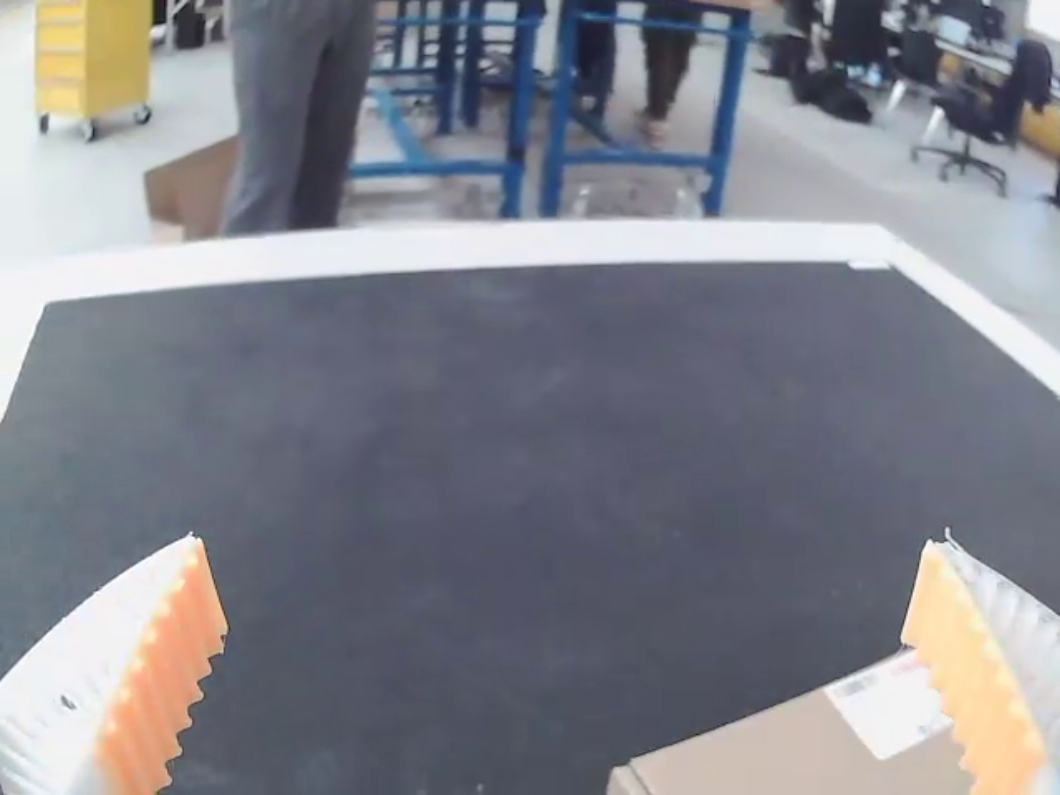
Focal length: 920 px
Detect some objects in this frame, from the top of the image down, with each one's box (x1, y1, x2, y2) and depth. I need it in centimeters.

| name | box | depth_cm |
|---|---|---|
| yellow rolling cabinet | [35, 0, 152, 141] | 351.2 |
| blue metal workbench | [538, 0, 752, 217] | 323.2 |
| blue metal workbench | [349, 0, 542, 217] | 442.8 |
| white desk | [883, 12, 1060, 99] | 479.4 |
| black office chair | [884, 30, 942, 114] | 548.4 |
| black backpack | [767, 35, 810, 80] | 589.6 |
| black office chair | [911, 40, 1052, 195] | 491.4 |
| black backpack | [790, 68, 873, 124] | 553.5 |
| brown cardboard box | [144, 137, 237, 242] | 244.2 |
| brown cardboard box | [608, 653, 972, 795] | 34.0 |

